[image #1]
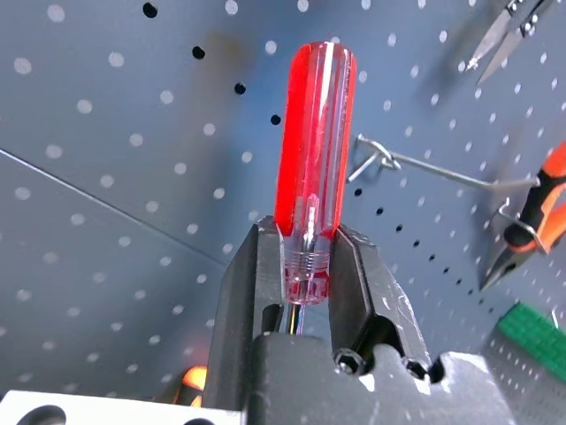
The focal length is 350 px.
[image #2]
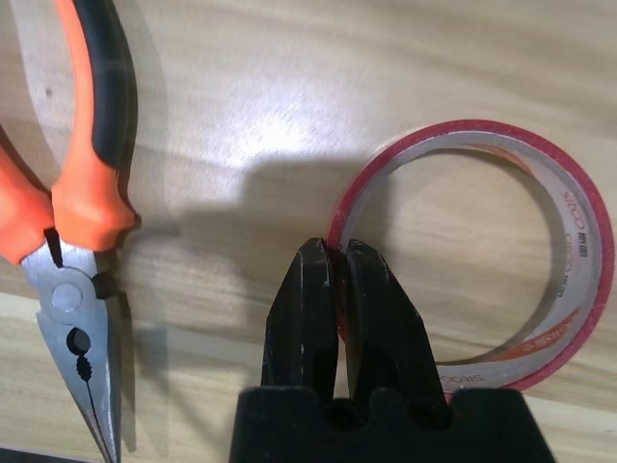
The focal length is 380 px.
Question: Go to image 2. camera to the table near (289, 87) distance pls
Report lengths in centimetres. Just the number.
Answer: 13.7

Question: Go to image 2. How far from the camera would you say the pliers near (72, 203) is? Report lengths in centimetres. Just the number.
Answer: 12.2

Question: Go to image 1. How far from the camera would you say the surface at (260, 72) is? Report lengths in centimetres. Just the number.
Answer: 16.0

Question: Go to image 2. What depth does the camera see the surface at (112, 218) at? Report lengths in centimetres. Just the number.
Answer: 12.6

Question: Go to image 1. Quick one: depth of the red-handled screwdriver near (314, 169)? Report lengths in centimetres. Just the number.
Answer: 10.5

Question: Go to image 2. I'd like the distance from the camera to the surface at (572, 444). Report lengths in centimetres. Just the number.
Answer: 16.1

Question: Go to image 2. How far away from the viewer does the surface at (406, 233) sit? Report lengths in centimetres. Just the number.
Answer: 14.3

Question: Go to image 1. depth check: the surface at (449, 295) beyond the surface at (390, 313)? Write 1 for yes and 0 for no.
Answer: 1

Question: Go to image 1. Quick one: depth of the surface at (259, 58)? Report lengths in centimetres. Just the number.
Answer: 15.7

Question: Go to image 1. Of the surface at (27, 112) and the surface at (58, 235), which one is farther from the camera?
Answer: surface at (58, 235)

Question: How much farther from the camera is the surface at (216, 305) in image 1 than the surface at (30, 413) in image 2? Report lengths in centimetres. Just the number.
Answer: 6.1

